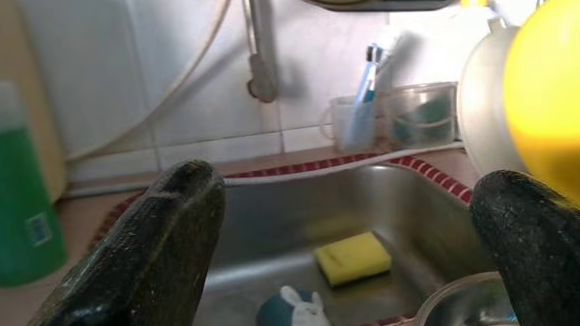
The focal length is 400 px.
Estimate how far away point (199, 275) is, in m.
0.09
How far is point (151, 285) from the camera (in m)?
0.06
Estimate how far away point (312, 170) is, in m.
0.58
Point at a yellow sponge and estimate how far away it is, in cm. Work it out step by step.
Pixel: (356, 257)
Edges: (321, 269), (383, 249)
Apparent span = sqrt((383 - 321)^2 + (269 - 249)^2) = 65 px
Actual span: about 9.6 cm
Distance = focal length * actual span / apparent span = 400 * 9.6 / 65 = 59.1 cm
